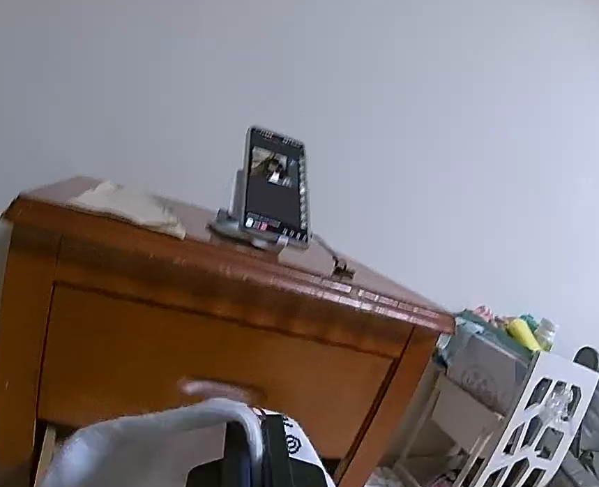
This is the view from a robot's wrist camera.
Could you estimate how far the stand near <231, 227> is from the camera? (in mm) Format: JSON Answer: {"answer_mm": 434}
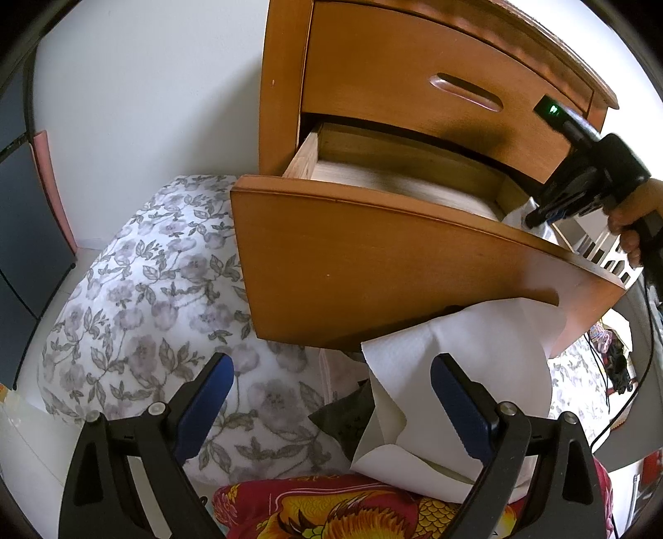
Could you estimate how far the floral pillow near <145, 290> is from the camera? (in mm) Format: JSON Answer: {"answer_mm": 372}
